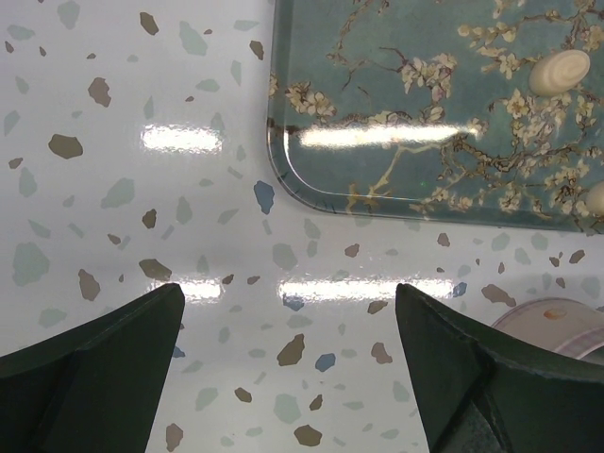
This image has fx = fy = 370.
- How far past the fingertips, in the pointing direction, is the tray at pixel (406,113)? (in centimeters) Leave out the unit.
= 13.5
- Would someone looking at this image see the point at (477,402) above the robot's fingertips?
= no
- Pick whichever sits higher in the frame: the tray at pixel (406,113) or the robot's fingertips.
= the tray at pixel (406,113)
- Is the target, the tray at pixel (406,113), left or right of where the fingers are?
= right
